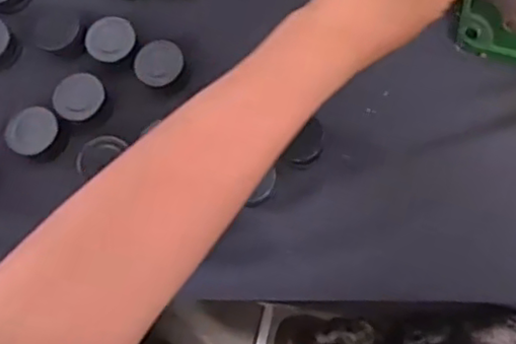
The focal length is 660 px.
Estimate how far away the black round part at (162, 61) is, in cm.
43.9
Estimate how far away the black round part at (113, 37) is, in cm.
44.4
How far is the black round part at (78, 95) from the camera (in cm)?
43.0
